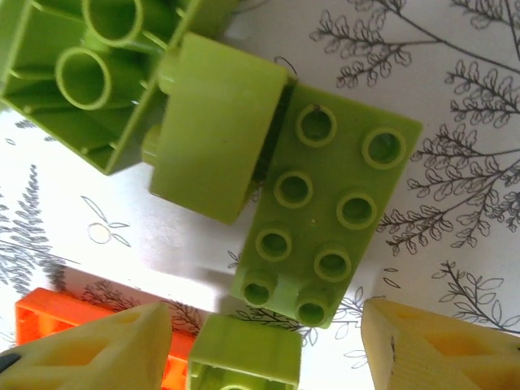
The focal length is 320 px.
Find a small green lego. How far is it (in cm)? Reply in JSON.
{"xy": [243, 361], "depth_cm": 8.8}
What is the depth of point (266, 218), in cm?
8.4
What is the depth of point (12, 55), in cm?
6.8
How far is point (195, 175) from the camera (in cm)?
6.1
